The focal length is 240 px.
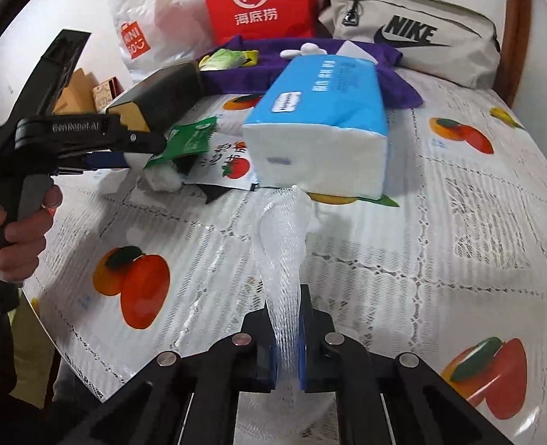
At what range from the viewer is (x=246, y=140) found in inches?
5.71

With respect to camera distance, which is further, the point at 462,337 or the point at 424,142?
the point at 424,142

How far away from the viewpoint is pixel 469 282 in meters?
0.107

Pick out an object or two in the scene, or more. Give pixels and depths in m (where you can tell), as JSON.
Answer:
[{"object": "purple cloth", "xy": [391, 78], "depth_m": 0.213}, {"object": "blue tissue pack", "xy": [317, 120], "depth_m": 0.125}, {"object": "cotton wad", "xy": [164, 179], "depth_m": 0.179}, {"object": "white foam net sleeve", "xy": [283, 245]}, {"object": "fruit-print tablecloth", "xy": [458, 238], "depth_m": 0.125}]

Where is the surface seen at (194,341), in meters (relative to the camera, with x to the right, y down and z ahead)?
(-0.045, 0.065, 0.116)

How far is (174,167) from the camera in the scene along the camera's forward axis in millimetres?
183

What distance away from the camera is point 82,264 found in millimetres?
163

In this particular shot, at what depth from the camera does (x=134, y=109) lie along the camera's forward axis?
219 mm

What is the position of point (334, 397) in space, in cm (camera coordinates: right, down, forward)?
(2.7, 8.2, 8.9)

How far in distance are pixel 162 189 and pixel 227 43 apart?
0.424 meters

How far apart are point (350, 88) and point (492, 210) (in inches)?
5.78

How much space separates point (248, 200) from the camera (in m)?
0.170

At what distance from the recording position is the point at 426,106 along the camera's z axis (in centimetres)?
22.7

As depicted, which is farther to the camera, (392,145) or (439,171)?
(392,145)

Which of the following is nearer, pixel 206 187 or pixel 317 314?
pixel 317 314

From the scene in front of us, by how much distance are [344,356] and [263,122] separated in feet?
0.409

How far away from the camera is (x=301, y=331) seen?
0.273ft

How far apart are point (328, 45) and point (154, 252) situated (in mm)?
438
